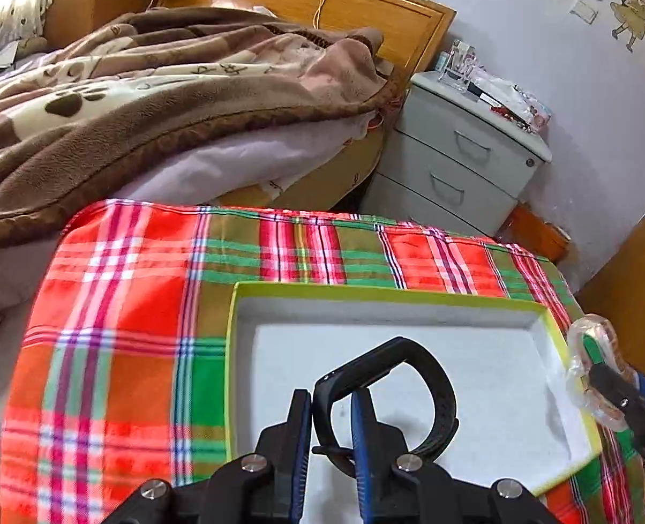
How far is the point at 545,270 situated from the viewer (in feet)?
1.218

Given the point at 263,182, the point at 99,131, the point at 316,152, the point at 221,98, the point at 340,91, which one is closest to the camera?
the point at 99,131

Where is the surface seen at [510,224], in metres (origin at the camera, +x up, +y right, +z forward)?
(0.150, 0.634, 0.991)

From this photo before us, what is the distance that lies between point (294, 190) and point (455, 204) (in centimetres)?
48.1

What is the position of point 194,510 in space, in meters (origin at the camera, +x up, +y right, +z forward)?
(-0.054, -0.030, 0.054)

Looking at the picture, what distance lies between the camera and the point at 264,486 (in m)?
0.063

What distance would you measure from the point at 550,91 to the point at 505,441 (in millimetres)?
1256

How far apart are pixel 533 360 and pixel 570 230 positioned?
1186mm

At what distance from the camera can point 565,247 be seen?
0.961 meters

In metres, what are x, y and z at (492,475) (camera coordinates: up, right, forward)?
(-0.140, 0.117, 0.167)

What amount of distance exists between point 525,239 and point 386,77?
709mm

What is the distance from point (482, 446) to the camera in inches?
7.16

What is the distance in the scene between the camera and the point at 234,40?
30.58 inches

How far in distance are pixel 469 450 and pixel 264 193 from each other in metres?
0.462

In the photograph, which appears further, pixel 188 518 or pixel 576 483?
pixel 576 483

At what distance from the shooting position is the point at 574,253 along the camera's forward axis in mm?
1001

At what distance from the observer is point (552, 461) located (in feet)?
0.591

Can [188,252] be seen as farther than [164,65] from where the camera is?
No

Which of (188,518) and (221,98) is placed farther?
(221,98)

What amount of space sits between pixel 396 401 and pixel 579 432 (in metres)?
0.181

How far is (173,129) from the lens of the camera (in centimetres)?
37.3

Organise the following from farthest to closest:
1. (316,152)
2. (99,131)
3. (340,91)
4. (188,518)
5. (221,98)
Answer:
(340,91)
(316,152)
(221,98)
(99,131)
(188,518)

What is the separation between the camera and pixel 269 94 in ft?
1.609
